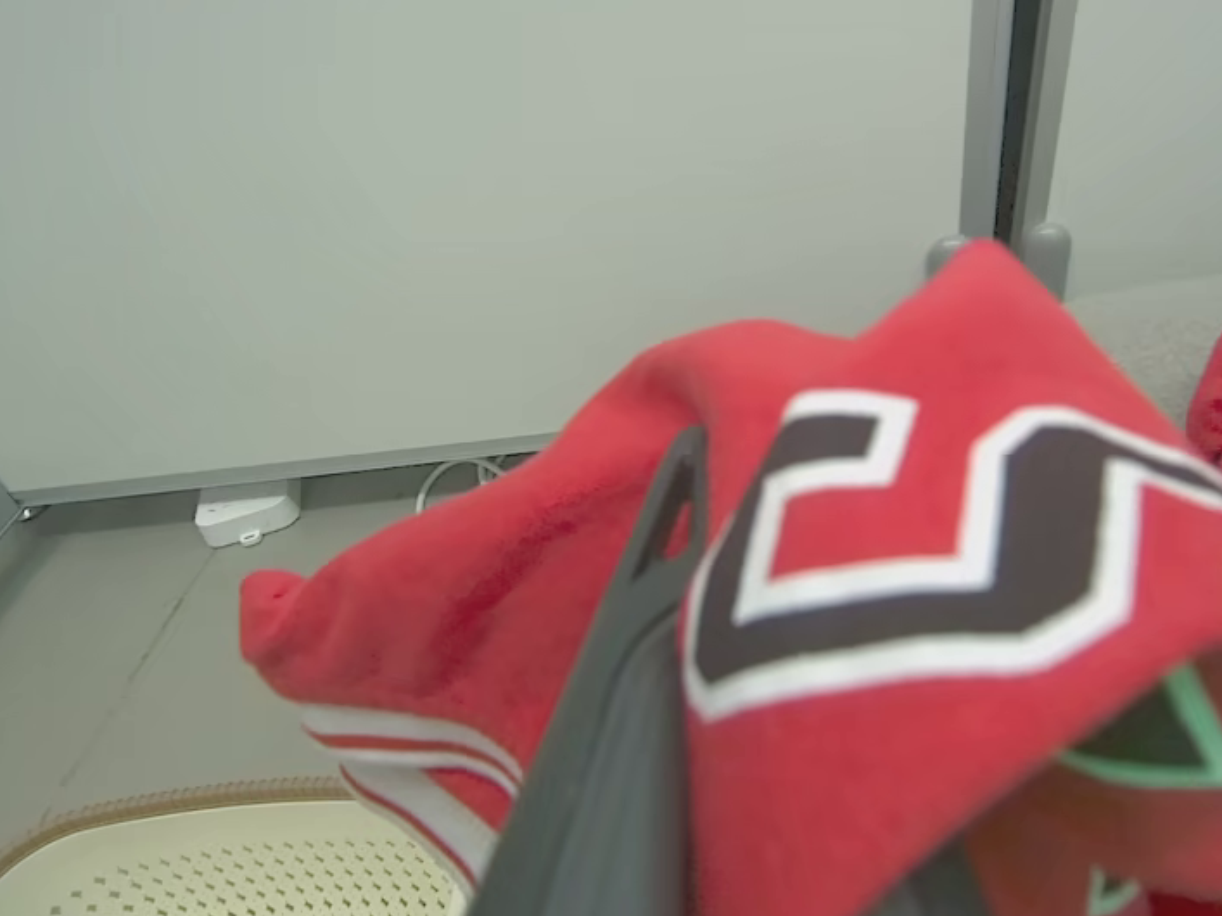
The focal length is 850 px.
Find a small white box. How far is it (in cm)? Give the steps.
Pixel: (248, 510)
Edges: (196, 520), (299, 509)
Size in the image = sqrt((299 - 196)^2 + (520 - 509)^2) = 104 px
True size ≈ 9.8 cm
Depth = focal length * true size / size in the image = 850 * 9.8 / 104 = 80.1 cm
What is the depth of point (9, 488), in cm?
81.9
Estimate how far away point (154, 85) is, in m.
0.59
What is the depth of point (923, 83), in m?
0.62
